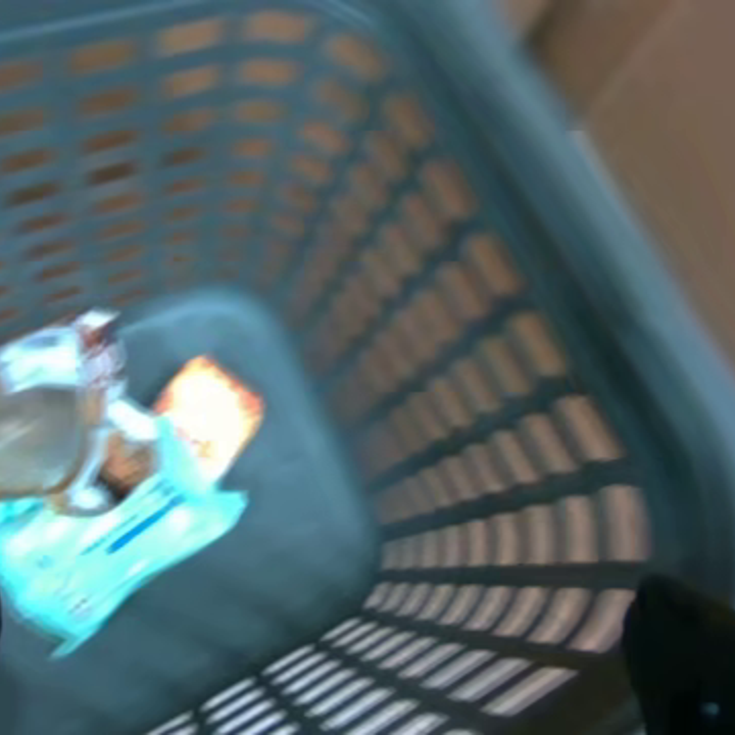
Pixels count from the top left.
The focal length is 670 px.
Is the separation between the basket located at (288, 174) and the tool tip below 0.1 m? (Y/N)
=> N
